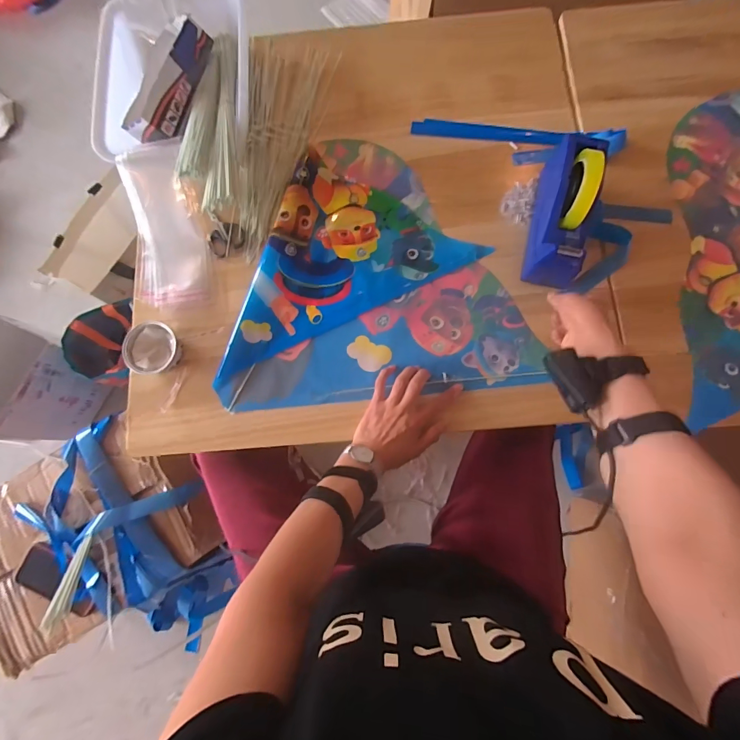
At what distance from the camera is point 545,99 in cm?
70.5

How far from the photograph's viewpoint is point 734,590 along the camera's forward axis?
0.274 m

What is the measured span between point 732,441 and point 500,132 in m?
1.166

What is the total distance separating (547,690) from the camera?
248 millimetres

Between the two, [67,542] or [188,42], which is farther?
[67,542]

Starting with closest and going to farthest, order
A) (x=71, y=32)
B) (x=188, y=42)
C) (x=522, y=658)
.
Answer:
(x=522, y=658), (x=188, y=42), (x=71, y=32)

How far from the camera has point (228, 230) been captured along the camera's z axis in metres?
0.675

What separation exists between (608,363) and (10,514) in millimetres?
1139

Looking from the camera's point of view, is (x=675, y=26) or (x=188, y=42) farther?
(x=675, y=26)

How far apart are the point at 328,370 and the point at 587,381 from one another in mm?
367

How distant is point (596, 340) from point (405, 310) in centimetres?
28.6

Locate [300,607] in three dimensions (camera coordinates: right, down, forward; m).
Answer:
(-0.065, 0.222, 0.366)

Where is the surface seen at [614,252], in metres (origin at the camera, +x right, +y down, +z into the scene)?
(0.395, -0.191, 0.634)

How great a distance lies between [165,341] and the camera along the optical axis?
62.8cm

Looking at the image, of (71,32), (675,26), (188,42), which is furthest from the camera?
(71,32)

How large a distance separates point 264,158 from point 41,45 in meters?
1.503

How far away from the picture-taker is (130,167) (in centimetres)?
63.8

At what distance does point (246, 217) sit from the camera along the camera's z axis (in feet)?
2.212

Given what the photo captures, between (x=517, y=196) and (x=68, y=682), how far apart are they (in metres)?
1.585

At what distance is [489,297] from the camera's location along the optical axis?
641 millimetres

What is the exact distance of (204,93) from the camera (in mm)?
665

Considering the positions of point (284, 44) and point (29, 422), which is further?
point (29, 422)

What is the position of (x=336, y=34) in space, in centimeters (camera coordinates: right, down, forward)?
(-6.4, -64.4, 75.1)
